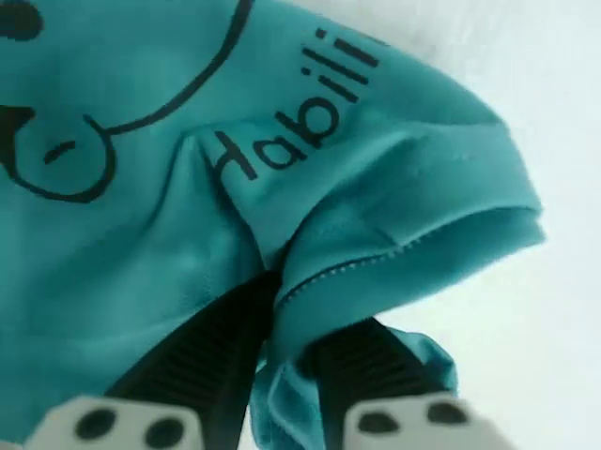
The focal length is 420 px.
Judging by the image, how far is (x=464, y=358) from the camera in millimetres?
174

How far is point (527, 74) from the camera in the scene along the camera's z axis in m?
0.126

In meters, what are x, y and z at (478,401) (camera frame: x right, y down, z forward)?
(0.072, 0.076, 0.183)

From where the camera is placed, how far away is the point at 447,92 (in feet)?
0.372

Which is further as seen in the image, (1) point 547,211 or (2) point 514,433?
(2) point 514,433

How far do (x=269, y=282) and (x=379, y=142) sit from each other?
0.050 metres

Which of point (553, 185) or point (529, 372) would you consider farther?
point (529, 372)

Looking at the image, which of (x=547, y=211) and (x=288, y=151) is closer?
(x=288, y=151)

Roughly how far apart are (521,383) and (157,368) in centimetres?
15.5

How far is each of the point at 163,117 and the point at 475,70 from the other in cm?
9.1

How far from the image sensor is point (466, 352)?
6.79 inches

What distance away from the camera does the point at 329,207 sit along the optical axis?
118mm

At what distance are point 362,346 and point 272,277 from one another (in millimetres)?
38

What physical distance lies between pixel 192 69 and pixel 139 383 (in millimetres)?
77

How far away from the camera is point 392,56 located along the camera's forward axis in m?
0.112

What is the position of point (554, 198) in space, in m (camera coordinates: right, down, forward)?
(0.082, -0.009, 0.142)

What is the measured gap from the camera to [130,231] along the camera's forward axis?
0.406ft

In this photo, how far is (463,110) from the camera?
0.115 m

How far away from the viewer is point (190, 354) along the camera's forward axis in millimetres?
93

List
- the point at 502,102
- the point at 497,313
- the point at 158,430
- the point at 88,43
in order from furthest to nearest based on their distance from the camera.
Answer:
the point at 497,313
the point at 502,102
the point at 88,43
the point at 158,430

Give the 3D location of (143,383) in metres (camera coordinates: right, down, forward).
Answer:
(-0.033, 0.032, 0.085)

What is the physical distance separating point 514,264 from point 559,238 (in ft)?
0.057

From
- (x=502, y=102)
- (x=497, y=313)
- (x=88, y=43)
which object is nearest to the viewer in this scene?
(x=88, y=43)
